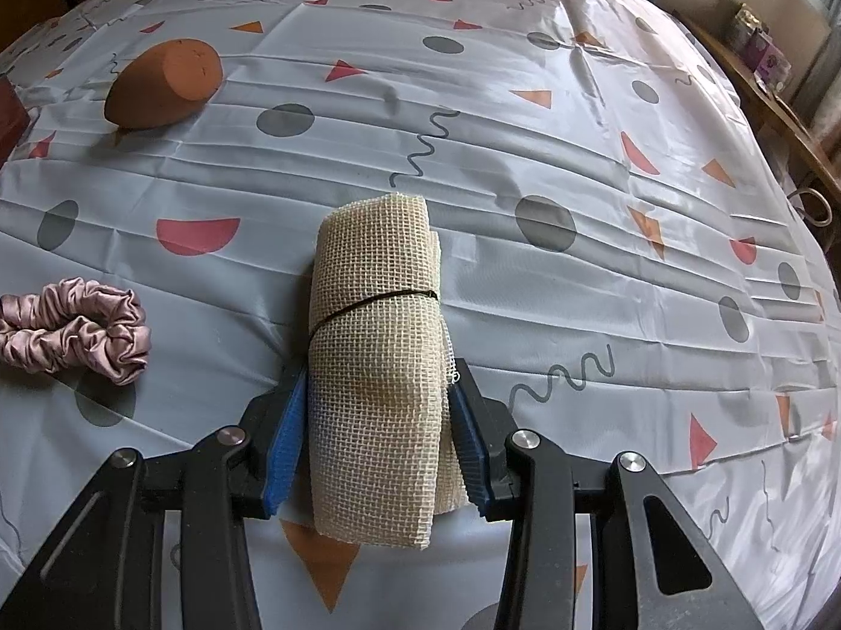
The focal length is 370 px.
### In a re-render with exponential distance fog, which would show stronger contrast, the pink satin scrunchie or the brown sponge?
the pink satin scrunchie

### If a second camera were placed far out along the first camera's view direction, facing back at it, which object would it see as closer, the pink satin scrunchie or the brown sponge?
the brown sponge

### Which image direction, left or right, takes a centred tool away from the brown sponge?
right

